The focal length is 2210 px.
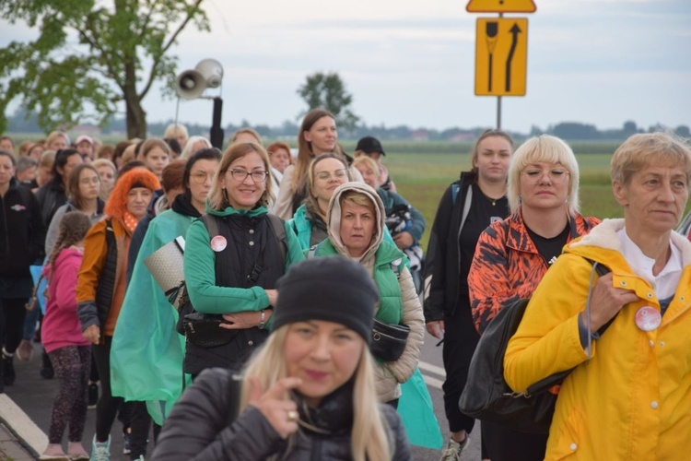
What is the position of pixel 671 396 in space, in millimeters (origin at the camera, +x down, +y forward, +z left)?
(542, 7195, -1061)

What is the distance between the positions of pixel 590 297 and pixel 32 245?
545 inches

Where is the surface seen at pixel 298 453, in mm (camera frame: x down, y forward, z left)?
(541, 5375, 115)

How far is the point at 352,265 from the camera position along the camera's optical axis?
5.56m

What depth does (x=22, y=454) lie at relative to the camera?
14820 mm

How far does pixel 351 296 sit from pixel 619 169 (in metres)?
2.52

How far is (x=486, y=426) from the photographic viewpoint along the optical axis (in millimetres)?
9102

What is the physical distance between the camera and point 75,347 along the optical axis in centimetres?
1534

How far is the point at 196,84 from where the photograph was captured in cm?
3116

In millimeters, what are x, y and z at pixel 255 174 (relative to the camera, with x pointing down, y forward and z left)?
(-286, 11344, 461)

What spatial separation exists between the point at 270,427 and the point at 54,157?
1919 centimetres

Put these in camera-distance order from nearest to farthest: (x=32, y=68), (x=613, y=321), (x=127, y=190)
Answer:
1. (x=613, y=321)
2. (x=127, y=190)
3. (x=32, y=68)

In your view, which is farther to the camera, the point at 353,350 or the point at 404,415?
the point at 404,415

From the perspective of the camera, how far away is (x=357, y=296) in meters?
5.43

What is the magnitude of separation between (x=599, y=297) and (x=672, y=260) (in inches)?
18.5

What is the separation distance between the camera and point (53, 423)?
579 inches

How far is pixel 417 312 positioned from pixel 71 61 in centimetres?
6169

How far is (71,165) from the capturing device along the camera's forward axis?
2191 centimetres

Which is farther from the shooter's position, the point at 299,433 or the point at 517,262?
the point at 517,262

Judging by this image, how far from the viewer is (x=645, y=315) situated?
282 inches

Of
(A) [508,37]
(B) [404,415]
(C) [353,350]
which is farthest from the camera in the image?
(A) [508,37]

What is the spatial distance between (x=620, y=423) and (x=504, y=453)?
188 centimetres

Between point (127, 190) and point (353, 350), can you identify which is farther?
point (127, 190)
